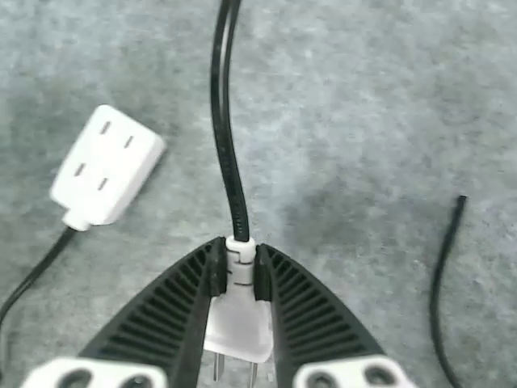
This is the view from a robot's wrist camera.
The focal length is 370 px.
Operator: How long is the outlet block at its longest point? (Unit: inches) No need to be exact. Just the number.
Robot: 2
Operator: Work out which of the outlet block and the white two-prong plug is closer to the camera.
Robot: white two-prong plug
